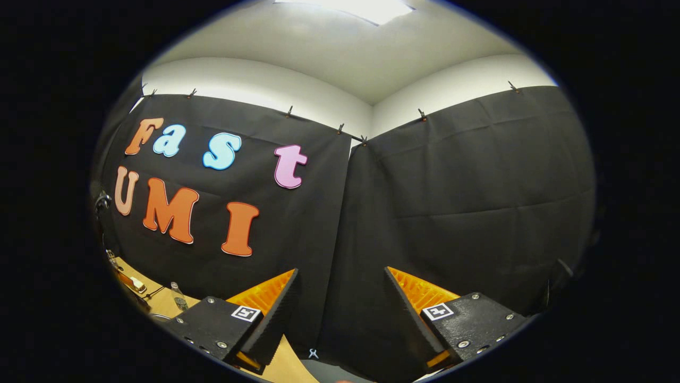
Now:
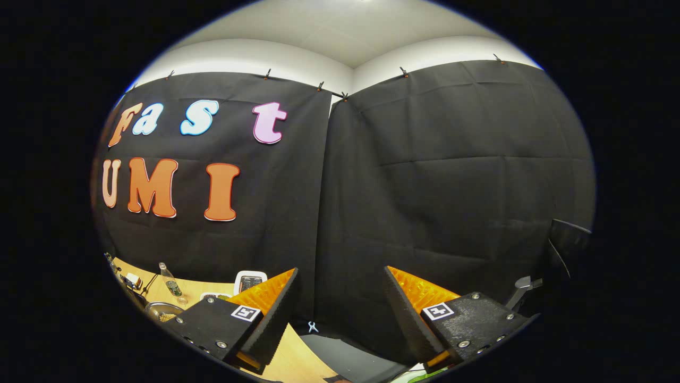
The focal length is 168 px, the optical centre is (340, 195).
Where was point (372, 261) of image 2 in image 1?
[381, 306]
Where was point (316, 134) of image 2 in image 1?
[335, 179]
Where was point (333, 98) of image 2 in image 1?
[353, 141]
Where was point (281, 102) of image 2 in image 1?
[302, 146]
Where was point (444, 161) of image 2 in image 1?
[457, 215]
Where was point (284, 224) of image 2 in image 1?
[298, 265]
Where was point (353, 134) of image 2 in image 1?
[371, 182]
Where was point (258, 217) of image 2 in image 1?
[274, 256]
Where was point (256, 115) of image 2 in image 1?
[277, 157]
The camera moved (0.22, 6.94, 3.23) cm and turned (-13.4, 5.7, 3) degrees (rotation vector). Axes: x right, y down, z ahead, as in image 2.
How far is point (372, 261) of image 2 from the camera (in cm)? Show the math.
Same point in image 1: (381, 306)
Lens distortion: too large to triangulate
Depth by eye ~ 63.4 cm
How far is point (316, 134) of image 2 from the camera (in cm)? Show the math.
Same point in image 1: (335, 179)
Lens distortion: too large to triangulate
Depth by eye ~ 87.7 cm
